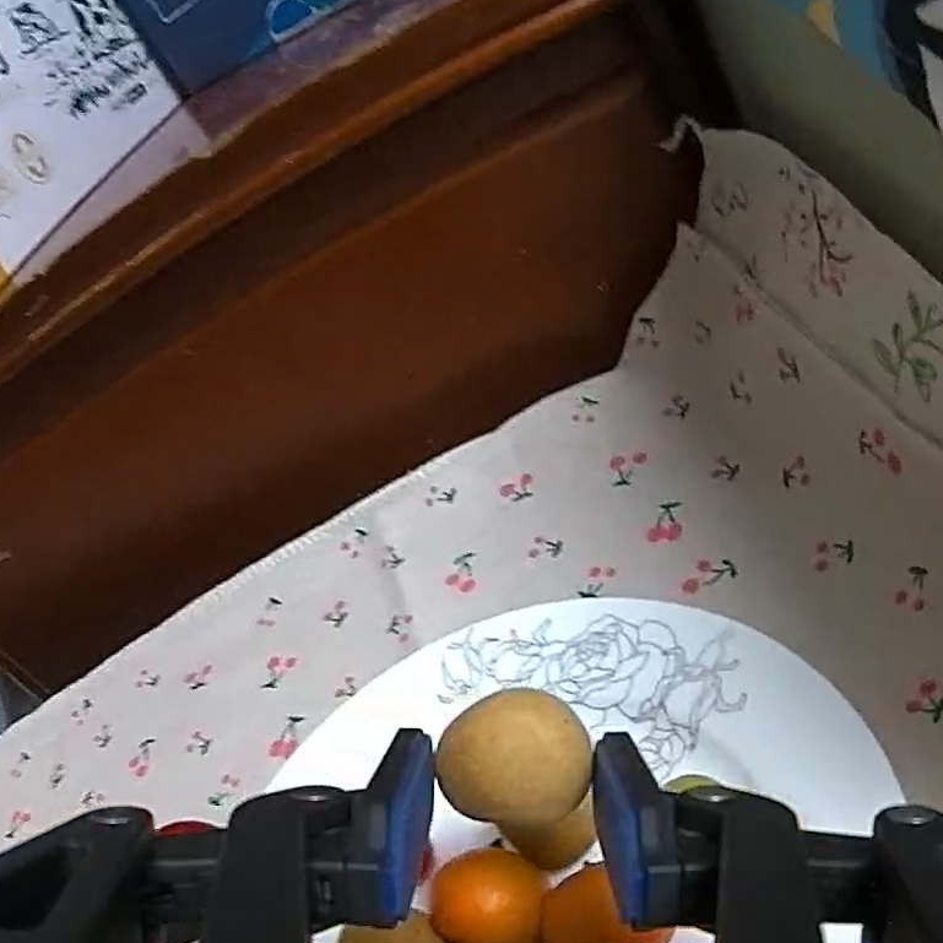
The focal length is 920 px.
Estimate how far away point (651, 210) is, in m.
0.34
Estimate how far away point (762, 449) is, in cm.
29.7
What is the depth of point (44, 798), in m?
0.36
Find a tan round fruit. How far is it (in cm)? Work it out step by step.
Location: (516, 763)
Edge pixels: (455, 808), (576, 717)
Span in the image = √((576 - 455)² + (808 - 717)²) = 151 px
Real span ≈ 2.5 cm
Distance from the camera = focal length · real span / span in the image = 920 · 2.5 / 151 = 15.2 cm
